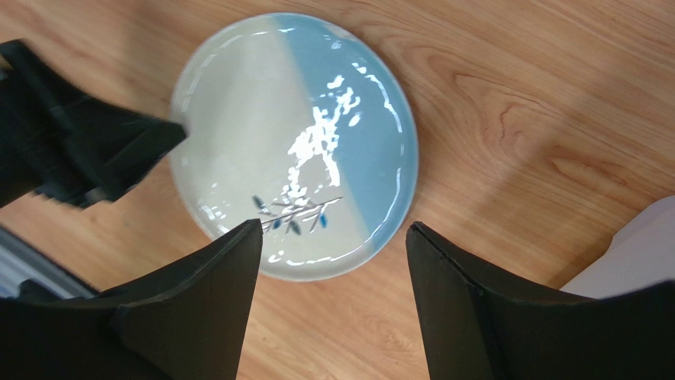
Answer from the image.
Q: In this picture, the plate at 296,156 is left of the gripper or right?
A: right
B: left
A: B
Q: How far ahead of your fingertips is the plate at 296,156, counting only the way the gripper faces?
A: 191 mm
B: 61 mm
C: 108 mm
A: C
